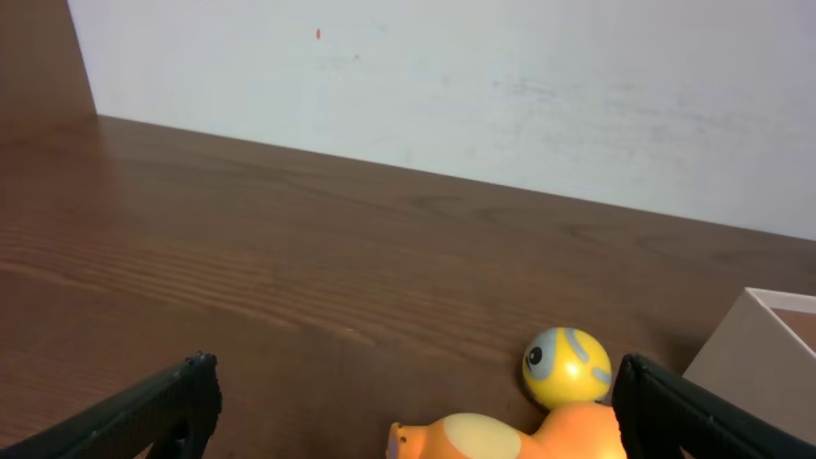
Input: Rotating the image by a half turn, which half holds the yellow ball, right or left?
(A) left
(B) right
Output: A
Input: In the camera image, if the gripper moves a little to the right, is it moving away from or toward the yellow ball?
(A) toward
(B) away from
Output: A
Input: Which side of the image centre has room free of the orange toy, left or right?
(A) left
(B) right
Output: A
Input: If you cropped rows off the bottom of the photo one at a time, which of the yellow ball or the orange toy would disappear first?
(A) the orange toy
(B) the yellow ball
Output: A
